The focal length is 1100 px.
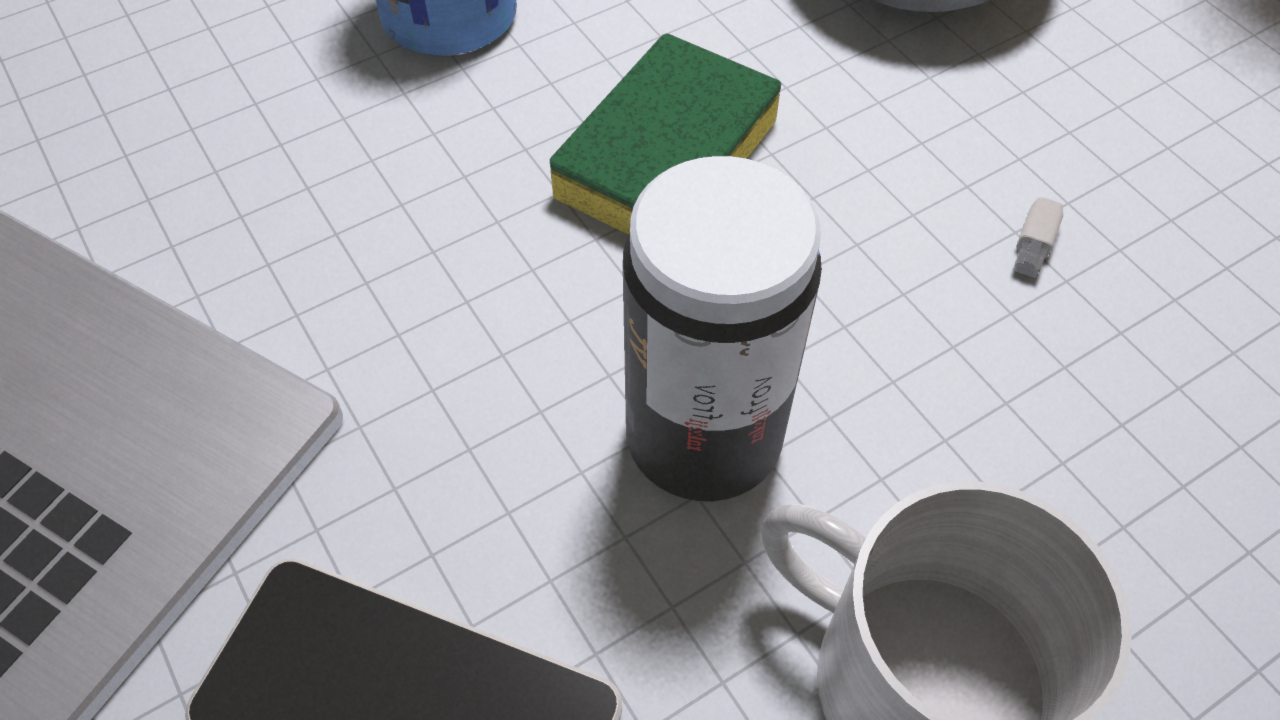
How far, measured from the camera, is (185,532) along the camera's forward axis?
44.5 cm

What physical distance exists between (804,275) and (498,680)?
0.192 metres

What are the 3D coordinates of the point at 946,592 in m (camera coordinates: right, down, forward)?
(0.122, 0.093, 0.440)

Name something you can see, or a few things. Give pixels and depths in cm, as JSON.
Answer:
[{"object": "plug", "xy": [1038, 236], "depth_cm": 52.8}, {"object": "mug", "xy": [962, 609], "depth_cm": 43.6}]

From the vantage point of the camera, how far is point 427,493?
18.42 inches

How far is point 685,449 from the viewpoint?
0.425m

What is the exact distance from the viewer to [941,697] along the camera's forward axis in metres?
0.417

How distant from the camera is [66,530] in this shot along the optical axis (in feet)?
1.458

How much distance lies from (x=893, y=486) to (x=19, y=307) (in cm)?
40.1

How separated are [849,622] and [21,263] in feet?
1.360

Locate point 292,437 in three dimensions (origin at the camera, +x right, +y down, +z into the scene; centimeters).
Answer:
(-14.8, 3.3, 46.9)

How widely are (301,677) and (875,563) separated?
0.720 feet

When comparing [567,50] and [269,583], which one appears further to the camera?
[567,50]

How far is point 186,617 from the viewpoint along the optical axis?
1.438ft

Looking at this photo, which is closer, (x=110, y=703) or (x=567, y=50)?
(x=110, y=703)

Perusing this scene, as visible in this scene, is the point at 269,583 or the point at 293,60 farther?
the point at 293,60

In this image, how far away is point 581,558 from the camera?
0.452 meters

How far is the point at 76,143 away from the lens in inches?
22.75
